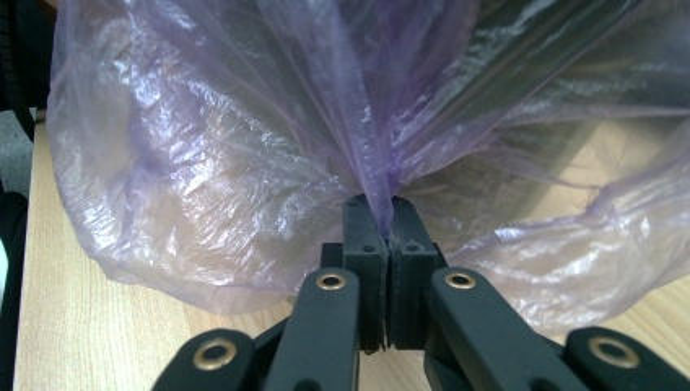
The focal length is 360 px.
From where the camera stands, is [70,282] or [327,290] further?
[70,282]

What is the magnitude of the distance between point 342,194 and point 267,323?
0.344 ft

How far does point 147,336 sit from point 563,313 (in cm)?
23.2

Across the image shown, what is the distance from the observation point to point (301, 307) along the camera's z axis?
0.212 feet

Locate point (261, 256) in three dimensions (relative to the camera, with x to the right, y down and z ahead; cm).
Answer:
(-4.3, 3.1, 18.2)

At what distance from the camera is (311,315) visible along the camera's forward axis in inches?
2.47

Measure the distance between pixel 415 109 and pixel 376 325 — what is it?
0.215ft

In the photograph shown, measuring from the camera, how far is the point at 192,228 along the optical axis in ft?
0.617

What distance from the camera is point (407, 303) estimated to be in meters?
0.082

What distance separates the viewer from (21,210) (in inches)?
13.87

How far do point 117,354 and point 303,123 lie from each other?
168mm

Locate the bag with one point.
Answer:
(366,147)

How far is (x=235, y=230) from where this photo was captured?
0.182m

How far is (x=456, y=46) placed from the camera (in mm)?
106

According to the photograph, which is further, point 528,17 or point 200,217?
point 200,217

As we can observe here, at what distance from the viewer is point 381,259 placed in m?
0.080

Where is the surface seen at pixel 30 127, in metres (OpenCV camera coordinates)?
(-0.310, -0.067, 0.347)

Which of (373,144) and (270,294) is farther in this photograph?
(270,294)
